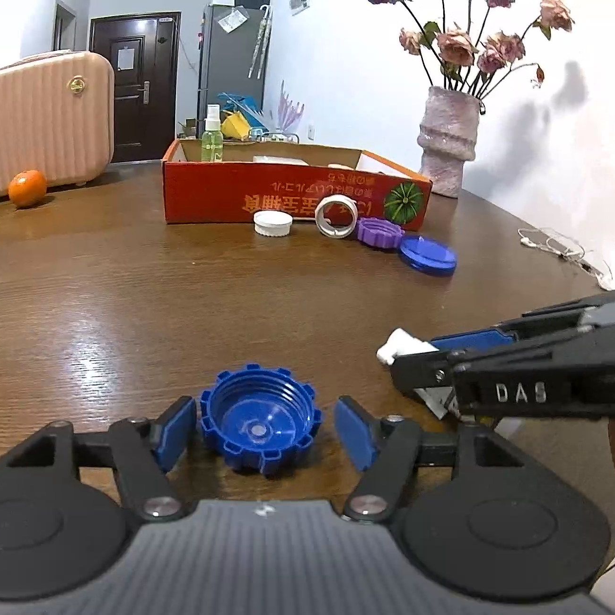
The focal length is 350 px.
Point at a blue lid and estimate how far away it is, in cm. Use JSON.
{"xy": [261, 419], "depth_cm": 15.2}
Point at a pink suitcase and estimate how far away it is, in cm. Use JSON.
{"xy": [43, 111], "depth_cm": 40.3}
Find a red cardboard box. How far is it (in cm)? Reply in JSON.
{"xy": [227, 190], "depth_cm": 35.7}
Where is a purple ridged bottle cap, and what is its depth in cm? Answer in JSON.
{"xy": [380, 233], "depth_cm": 34.3}
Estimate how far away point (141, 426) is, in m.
0.101
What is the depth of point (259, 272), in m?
0.293
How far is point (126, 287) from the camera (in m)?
0.260
